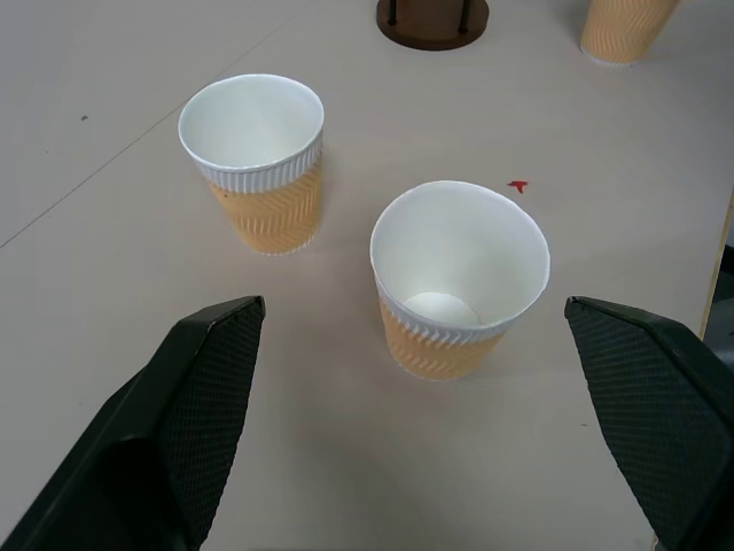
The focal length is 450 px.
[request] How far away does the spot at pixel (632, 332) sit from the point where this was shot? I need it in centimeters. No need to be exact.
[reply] 8 cm
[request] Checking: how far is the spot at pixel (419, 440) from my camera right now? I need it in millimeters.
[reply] 229 mm
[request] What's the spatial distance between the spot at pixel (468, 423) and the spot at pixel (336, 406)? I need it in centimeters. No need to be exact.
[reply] 7 cm
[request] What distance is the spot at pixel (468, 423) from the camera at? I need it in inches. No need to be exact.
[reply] 9 in
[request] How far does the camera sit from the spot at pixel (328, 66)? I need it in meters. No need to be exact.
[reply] 0.39 m
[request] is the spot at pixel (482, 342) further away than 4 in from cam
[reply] yes
